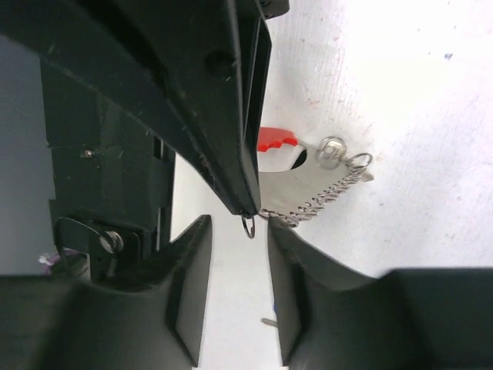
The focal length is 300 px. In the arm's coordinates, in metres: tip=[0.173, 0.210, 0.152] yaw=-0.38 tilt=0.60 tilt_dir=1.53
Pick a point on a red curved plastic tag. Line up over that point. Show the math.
Red curved plastic tag: pixel (271, 138)
Spot straight below the gripper: (276, 157)
Error right in the image: about -0.004 m
Error up in the image: about 0.019 m
Image right, in the arm's axes = (cos(yaw), sin(yaw)) = (cos(-0.38), sin(-0.38)) = (0.929, -0.371)
Image up, in the arm's axes = (-sin(yaw), cos(yaw)) = (0.371, 0.929)
Move = error right * image right + error up * image up = -0.004 * (0.929, -0.371) + 0.019 * (0.371, 0.929) = (0.003, 0.019) m
Target = tip + move = (0.173, 0.210) + (0.003, 0.019) = (0.176, 0.229) m
Distance to move = sqrt(0.003^2 + 0.019^2) = 0.019 m
Lined up before the move (within 0.02 m)? 0.019 < 0.02, so yes
